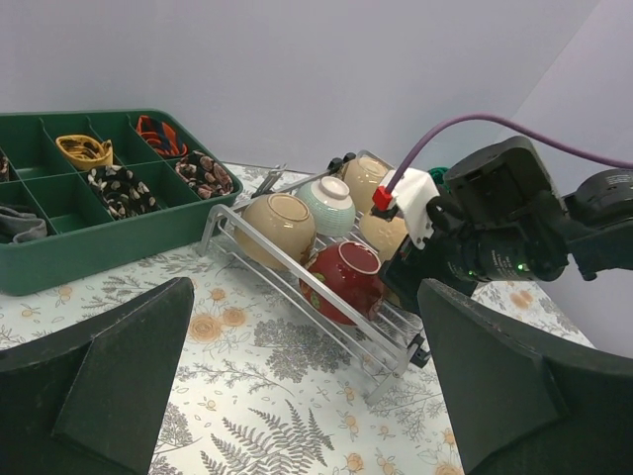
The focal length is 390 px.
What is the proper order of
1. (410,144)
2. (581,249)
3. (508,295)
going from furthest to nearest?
(410,144), (508,295), (581,249)

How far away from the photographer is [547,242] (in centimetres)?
31.2

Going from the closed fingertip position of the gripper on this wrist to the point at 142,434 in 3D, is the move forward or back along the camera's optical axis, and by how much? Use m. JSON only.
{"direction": "back", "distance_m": 0.042}

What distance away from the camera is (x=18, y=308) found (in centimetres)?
39.4

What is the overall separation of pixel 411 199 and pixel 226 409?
0.923 ft

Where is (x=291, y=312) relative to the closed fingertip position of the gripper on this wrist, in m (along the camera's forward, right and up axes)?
(0.374, -0.022, -0.077)

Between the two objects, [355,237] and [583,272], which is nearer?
[583,272]

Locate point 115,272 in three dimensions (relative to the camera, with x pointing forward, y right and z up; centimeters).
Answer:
(46.9, -23.5, -3.8)

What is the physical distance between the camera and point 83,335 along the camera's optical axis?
0.288ft

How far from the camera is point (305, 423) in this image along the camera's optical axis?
0.41m

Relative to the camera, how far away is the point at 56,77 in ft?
1.88

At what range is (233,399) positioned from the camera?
40.5cm

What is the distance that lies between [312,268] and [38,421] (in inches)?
16.37

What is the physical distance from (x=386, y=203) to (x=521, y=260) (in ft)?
0.42

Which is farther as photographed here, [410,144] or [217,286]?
[410,144]

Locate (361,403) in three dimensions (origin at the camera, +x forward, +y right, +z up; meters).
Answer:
(0.457, 0.062, -0.192)

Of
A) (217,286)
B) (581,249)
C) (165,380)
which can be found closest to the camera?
(165,380)

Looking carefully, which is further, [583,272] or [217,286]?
[217,286]

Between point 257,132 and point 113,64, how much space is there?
26.4cm

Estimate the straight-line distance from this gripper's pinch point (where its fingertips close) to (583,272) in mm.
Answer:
258

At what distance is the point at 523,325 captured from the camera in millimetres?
97

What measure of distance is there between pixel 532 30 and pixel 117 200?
853mm

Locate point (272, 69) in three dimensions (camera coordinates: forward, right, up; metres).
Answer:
(0.674, -0.063, 0.299)

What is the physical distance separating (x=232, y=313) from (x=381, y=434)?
225mm

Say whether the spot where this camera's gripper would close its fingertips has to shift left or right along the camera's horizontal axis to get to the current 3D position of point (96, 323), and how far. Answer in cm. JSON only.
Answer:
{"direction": "left", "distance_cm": 5.2}

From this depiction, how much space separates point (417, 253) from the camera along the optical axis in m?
0.40

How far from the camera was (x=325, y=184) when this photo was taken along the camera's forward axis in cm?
60.8
